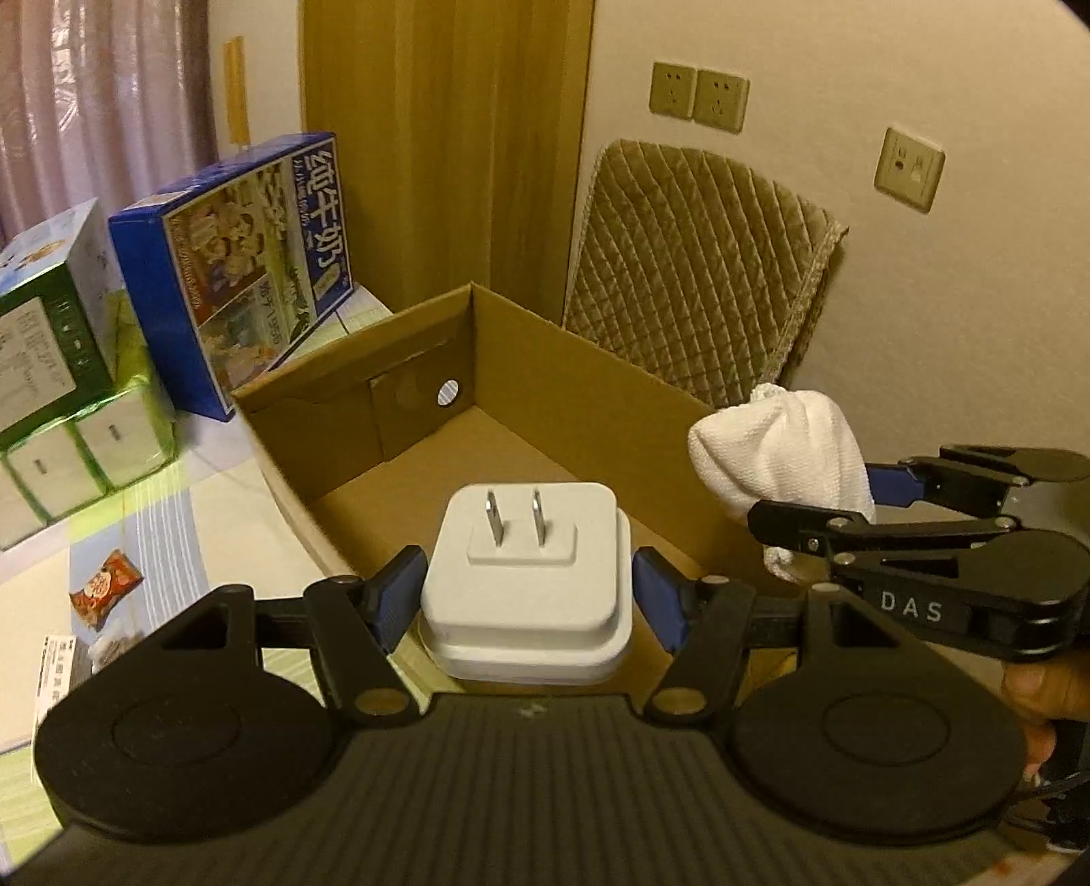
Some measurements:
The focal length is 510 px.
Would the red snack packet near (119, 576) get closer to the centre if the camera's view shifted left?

Yes

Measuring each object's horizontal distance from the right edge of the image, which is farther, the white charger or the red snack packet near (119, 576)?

The red snack packet

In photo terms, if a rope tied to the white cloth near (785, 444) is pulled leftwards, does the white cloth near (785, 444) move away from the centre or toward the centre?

Toward the centre

